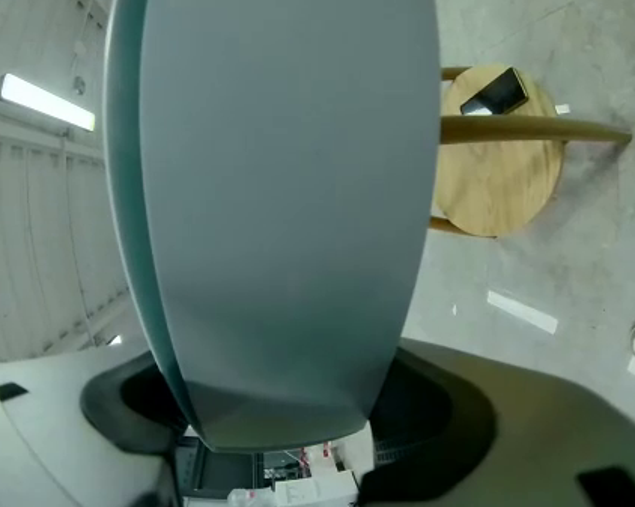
Input: is pixel x=119, y=264 further away than 4 ft from cam
(Y/N)
Output: Y
Input: Work out whether pixel x=107, y=224 or pixel x=88, y=178 is the more distant one.
Output: pixel x=107, y=224
Input: Compute the depth of pixel x=97, y=196 in camera coordinates. (in feet)
Output: 6.6
Input: What's the camera depth reading for pixel x=106, y=303 (feet)?
Output: 7.3
